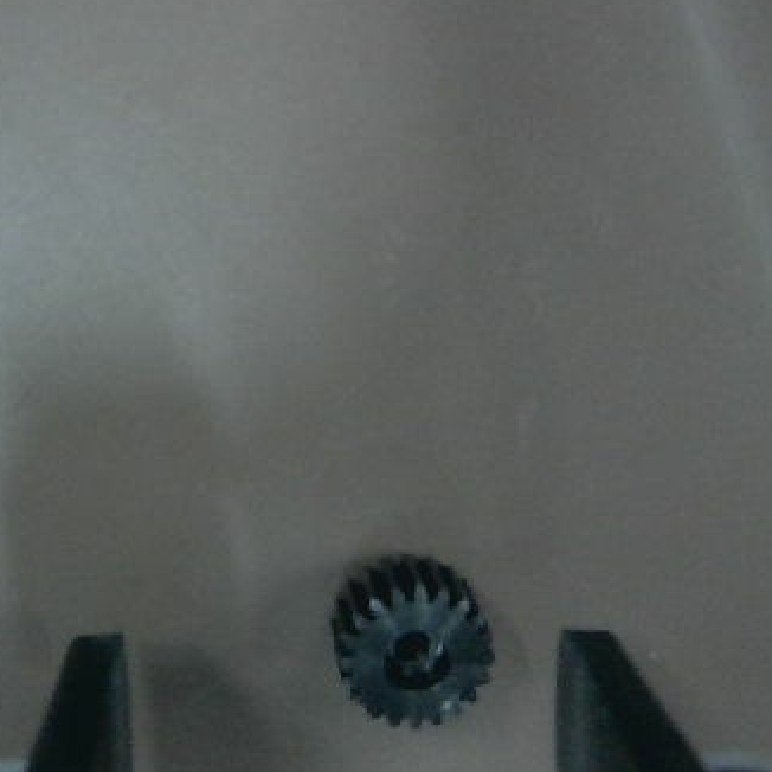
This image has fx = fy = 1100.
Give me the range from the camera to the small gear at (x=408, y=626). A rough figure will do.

Roughly 16 centimetres

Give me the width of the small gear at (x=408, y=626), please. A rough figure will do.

Roughly 2 centimetres

